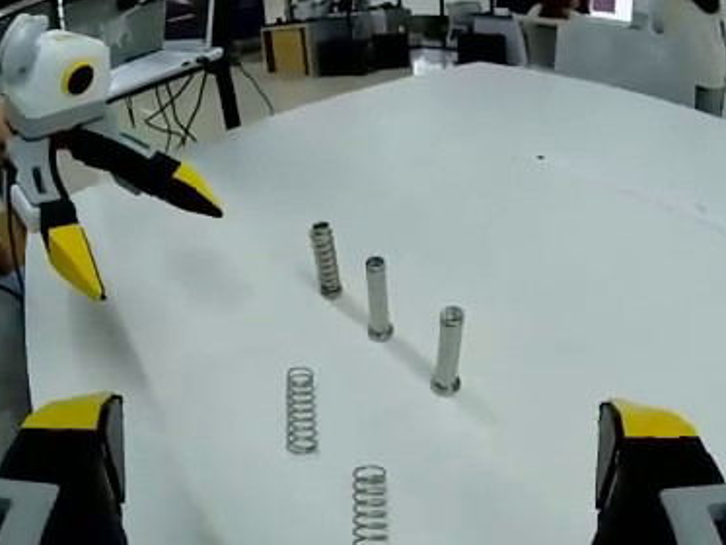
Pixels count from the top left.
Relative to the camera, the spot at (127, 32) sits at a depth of 174.4 inches.
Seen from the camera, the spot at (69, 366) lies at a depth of 9.9 inches.
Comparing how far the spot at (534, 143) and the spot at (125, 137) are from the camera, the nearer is the spot at (125, 137).
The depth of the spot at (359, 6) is 182.1 inches.
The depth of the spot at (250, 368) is 10.0 inches.
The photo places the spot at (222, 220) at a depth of 16.3 inches.
